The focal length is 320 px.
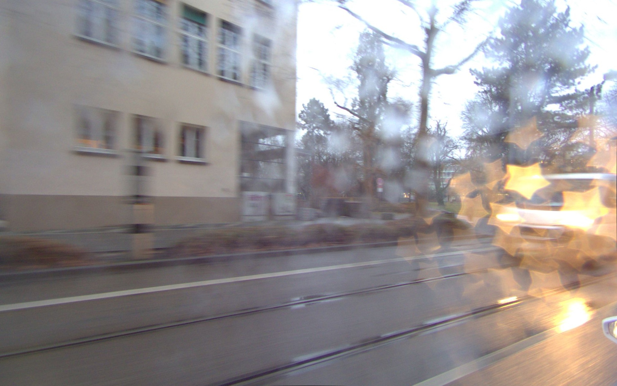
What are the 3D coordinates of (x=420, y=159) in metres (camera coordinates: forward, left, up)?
(11.57, -4.02, 1.27)

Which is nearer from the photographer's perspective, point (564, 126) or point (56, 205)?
point (56, 205)

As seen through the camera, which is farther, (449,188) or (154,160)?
(449,188)

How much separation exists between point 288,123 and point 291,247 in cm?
1017

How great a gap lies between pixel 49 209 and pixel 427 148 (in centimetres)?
1304

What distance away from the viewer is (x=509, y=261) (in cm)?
789

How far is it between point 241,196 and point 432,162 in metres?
8.58

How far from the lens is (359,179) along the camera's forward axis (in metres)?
33.6

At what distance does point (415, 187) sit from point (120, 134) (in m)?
11.0

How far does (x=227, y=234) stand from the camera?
7813mm

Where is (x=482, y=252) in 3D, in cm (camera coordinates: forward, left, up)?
(822, -445, -142)

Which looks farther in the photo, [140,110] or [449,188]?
[449,188]

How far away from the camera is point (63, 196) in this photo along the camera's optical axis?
1061 cm

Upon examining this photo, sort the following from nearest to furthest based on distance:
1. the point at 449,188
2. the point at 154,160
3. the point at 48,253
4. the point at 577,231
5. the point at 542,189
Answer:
the point at 48,253
the point at 577,231
the point at 542,189
the point at 154,160
the point at 449,188

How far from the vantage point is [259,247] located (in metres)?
8.07

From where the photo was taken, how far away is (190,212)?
13.5 meters

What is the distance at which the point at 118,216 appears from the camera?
462 inches

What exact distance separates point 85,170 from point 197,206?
165 inches

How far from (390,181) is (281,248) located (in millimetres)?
37676

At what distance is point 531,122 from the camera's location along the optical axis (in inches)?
1291

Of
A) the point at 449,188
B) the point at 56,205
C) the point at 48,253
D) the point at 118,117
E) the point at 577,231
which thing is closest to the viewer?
the point at 48,253

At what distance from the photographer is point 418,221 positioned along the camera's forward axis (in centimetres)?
1115

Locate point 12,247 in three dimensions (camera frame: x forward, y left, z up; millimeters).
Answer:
(5666, 5339, -903)
